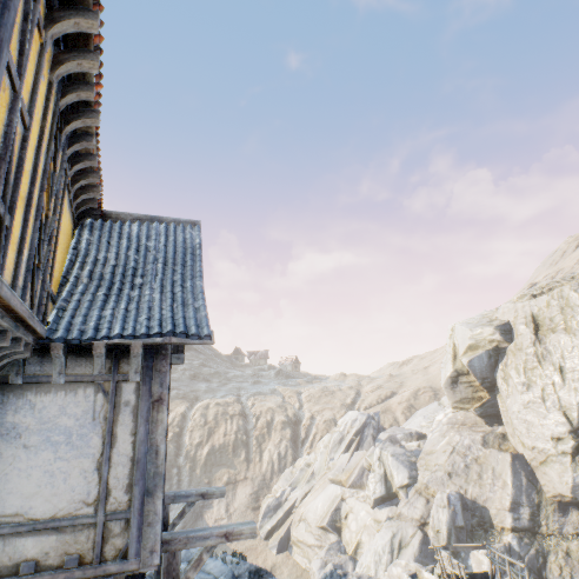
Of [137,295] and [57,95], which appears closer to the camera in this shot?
[57,95]

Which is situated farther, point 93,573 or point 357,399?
point 357,399

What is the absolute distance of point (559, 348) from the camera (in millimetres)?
27406

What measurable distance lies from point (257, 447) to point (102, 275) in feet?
163

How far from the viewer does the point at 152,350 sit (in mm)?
5797

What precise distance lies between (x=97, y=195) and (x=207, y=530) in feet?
19.7

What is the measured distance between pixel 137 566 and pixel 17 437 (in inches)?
92.0

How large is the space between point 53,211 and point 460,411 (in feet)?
130

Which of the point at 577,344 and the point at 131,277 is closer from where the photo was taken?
the point at 131,277

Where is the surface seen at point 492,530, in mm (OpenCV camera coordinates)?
(13627, 16156, 26693)

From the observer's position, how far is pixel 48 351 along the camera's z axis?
5331 millimetres

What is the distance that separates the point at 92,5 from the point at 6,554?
250 inches

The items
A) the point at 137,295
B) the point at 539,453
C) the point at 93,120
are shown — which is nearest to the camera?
the point at 93,120

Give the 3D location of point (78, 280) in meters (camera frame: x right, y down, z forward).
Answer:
(-3.61, -0.17, 6.29)

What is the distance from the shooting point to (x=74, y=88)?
14.1 feet

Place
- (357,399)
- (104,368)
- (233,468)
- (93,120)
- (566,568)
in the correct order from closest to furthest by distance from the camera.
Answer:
1. (93,120)
2. (104,368)
3. (566,568)
4. (233,468)
5. (357,399)

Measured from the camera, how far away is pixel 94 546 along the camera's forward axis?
502 cm

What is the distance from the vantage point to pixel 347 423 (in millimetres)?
44795

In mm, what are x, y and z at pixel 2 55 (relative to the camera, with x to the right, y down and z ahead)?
(-1804, -1471, 2240)

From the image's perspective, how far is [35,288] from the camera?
13.3ft

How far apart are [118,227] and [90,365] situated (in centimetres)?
340

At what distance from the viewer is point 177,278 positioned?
22.9 feet

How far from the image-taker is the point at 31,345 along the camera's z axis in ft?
15.4
